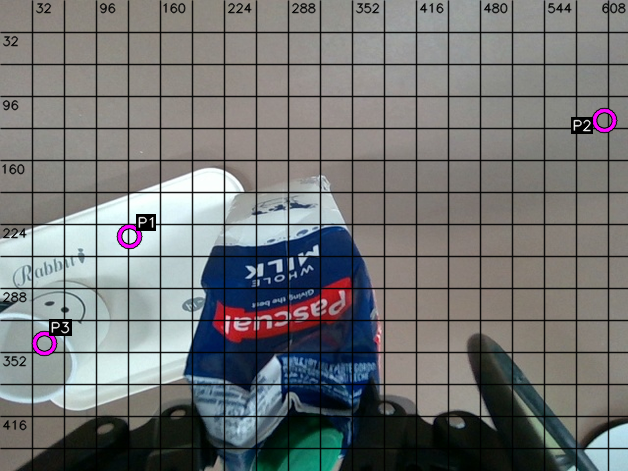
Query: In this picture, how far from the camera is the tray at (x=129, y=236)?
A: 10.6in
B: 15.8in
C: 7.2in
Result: B
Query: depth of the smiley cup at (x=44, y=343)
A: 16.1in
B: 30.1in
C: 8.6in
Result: A
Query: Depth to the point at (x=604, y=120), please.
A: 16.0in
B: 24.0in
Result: A
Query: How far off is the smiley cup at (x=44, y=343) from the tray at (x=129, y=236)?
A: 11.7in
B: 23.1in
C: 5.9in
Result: C
